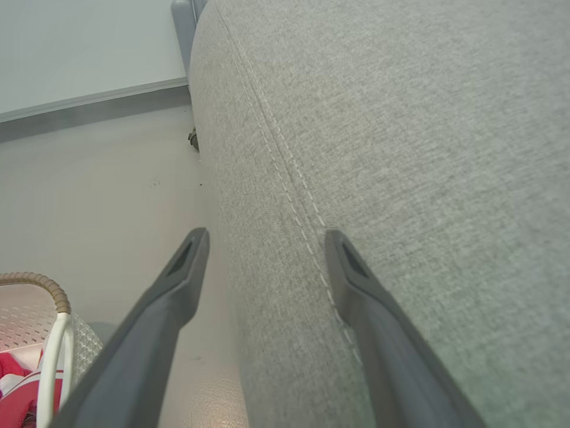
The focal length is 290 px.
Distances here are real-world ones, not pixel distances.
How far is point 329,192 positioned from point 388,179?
0.021 metres

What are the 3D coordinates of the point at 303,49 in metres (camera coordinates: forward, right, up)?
(0.167, 0.011, 0.094)

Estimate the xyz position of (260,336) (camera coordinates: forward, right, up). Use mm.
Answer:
(125, -11, -53)

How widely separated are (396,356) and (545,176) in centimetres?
7.8

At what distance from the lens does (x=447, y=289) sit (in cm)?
8.8

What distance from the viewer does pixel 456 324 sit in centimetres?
8.3

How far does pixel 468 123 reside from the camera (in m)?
0.114

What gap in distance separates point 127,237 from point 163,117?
35.4cm

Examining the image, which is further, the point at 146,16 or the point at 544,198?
the point at 146,16

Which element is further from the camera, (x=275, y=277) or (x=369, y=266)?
(x=275, y=277)

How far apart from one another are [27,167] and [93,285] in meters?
0.375

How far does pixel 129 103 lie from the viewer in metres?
0.722

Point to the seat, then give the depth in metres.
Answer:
(439, 148), 0.111 metres

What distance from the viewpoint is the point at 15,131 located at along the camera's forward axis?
0.656 metres

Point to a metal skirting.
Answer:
[53,117]

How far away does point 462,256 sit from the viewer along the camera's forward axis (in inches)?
3.56

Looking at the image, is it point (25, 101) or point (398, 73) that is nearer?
point (398, 73)

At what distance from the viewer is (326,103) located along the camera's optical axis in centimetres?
13.9

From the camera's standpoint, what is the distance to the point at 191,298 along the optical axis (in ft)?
0.264
